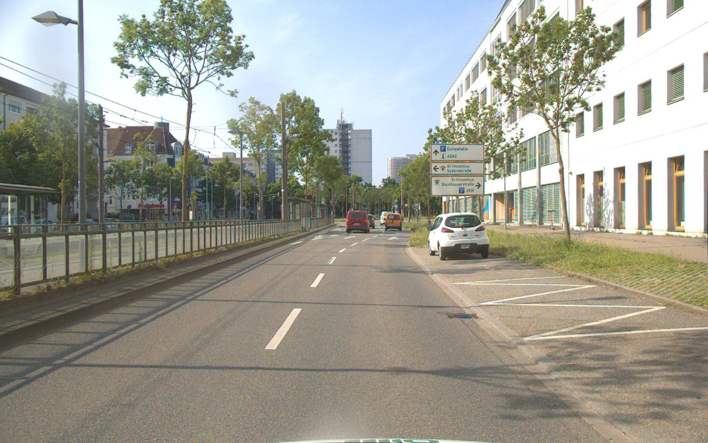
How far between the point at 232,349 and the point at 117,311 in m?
3.33

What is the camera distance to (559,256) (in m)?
16.5

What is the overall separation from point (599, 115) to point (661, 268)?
22211 millimetres

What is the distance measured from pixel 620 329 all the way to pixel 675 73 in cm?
2105

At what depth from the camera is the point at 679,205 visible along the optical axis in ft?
82.2

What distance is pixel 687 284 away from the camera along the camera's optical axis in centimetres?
1061

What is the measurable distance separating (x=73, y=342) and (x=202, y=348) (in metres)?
1.62

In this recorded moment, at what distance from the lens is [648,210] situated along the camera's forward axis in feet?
91.1

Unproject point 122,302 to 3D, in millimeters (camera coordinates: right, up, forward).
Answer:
(-4044, -1366, 10130)

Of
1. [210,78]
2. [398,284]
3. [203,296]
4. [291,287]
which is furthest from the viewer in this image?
[210,78]

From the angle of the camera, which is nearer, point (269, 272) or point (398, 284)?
point (398, 284)

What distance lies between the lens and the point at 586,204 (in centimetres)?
3431

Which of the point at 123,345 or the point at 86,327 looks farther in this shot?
the point at 86,327

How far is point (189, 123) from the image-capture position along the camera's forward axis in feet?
59.9

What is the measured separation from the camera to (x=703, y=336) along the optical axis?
7061mm

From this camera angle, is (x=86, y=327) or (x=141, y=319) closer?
(x=86, y=327)

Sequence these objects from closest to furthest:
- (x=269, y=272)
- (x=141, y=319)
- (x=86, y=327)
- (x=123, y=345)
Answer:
(x=123, y=345) → (x=86, y=327) → (x=141, y=319) → (x=269, y=272)

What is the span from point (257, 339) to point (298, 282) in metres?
5.97

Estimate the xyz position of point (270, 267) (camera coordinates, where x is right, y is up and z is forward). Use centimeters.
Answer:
(-258, -136, 1723)

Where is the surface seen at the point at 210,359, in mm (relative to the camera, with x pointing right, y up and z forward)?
(-1597, -1448, 6379)

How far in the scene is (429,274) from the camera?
15.7m

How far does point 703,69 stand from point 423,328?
1970 centimetres

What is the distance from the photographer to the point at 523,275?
14213mm
